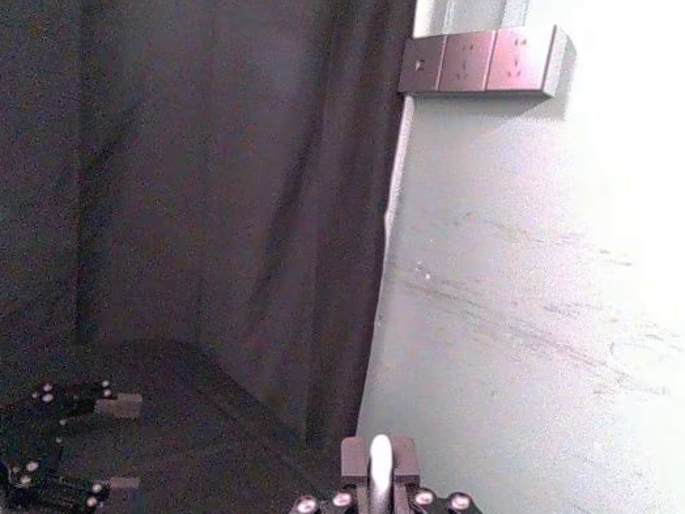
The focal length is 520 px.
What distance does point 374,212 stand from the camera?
0.879 metres

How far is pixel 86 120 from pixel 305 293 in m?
0.430

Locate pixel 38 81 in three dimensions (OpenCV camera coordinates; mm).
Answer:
(-393, -227, 662)

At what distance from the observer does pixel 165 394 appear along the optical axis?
682mm

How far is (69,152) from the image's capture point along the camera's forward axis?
2.304ft

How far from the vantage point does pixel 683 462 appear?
582mm

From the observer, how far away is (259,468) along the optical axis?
0.551 m

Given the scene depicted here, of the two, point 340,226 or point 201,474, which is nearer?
point 201,474

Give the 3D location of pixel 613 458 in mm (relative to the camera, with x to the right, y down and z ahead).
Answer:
(339, 252, 637)

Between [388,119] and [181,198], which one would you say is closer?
[181,198]

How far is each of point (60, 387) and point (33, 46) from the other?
0.482 m

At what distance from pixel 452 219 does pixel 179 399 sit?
1.581ft

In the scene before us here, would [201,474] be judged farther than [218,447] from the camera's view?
No

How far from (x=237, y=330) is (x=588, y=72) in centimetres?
65.9

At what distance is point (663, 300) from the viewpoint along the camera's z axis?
1.964ft

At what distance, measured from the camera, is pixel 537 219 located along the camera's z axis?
712 mm

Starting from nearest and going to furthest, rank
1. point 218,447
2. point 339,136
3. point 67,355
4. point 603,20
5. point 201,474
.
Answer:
point 201,474
point 218,447
point 603,20
point 67,355
point 339,136

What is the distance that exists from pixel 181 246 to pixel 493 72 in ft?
1.756

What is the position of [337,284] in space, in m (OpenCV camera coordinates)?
(-0.008, 0.048, 0.899)

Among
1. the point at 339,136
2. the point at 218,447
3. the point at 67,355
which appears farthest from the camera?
the point at 339,136

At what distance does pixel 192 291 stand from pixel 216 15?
1.393ft

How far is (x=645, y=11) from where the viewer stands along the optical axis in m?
0.612

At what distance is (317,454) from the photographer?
0.596 m
